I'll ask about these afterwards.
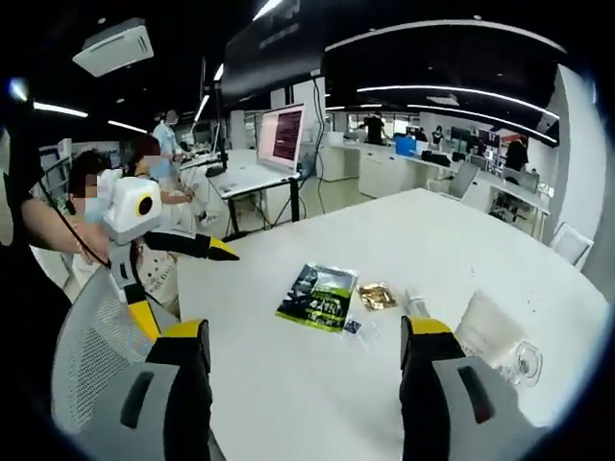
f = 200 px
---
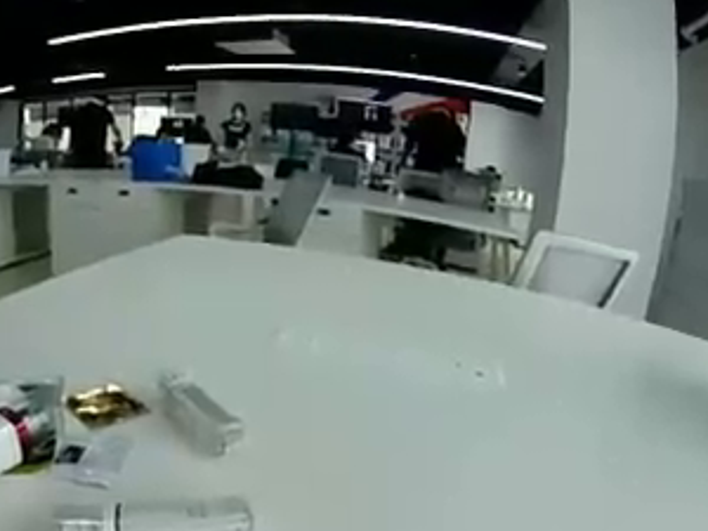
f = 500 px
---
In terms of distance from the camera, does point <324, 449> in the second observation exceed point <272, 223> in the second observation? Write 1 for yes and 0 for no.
0

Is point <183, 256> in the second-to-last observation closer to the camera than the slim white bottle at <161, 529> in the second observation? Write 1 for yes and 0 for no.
0

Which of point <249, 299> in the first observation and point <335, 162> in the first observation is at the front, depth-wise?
point <249, 299> in the first observation

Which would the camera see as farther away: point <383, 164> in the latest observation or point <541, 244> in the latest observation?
point <383, 164> in the latest observation

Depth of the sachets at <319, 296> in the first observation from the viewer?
359mm

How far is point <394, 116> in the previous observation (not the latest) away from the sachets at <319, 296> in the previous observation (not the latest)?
5800mm

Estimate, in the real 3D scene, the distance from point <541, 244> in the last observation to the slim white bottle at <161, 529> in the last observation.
1122mm

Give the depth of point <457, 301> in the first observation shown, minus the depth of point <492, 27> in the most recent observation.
-4508mm

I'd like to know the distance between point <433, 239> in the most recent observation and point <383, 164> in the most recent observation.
1757mm

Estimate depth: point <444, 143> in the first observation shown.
4074mm

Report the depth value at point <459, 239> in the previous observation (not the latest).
511mm

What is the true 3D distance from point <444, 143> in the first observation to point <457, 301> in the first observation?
5634mm

